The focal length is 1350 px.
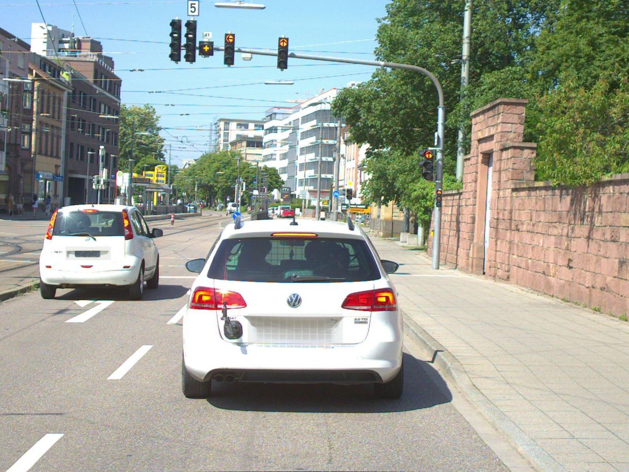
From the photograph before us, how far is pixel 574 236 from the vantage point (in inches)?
875

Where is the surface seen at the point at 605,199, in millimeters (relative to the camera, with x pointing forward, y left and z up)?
(20071, -4325, 538)

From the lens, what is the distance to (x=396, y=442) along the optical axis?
907 centimetres

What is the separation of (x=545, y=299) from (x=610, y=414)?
12.4 m

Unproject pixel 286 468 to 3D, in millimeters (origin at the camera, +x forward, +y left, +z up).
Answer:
(8100, 166, -1385)

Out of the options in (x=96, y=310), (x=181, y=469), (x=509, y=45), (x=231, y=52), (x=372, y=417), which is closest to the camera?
(x=181, y=469)

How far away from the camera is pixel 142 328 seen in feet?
57.0

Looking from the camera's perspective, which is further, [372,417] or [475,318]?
[475,318]

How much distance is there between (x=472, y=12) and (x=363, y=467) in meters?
37.6

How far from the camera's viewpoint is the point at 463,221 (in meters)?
37.7

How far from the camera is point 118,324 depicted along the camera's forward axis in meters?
17.9

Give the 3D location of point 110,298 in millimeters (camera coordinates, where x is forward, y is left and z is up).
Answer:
(22393, 3397, -1039)

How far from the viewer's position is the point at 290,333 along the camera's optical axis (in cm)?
967

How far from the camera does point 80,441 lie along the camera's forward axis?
29.1 feet

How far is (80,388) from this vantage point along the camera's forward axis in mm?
11566

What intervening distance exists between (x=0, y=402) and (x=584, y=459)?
16.0 feet

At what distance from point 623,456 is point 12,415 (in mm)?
4521

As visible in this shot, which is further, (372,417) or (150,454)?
(372,417)

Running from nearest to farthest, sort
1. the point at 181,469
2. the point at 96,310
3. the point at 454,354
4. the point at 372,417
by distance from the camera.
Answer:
the point at 181,469
the point at 372,417
the point at 454,354
the point at 96,310

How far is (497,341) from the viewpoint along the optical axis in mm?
15021

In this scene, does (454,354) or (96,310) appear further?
(96,310)

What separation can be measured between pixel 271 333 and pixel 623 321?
31.3ft

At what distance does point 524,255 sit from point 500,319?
9205 millimetres
